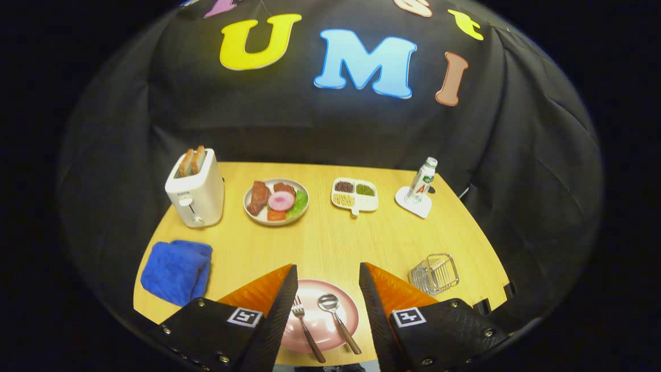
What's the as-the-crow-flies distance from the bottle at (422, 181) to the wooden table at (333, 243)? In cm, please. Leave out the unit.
38.1

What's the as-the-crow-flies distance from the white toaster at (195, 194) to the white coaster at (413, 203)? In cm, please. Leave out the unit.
67.8

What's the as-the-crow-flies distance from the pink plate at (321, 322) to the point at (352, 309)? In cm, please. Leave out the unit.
6.9

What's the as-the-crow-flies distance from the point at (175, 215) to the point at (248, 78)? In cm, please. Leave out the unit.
58.8

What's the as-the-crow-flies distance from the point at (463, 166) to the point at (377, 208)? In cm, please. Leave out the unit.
67.2

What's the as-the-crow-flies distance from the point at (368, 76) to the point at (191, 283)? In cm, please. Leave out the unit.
85.8

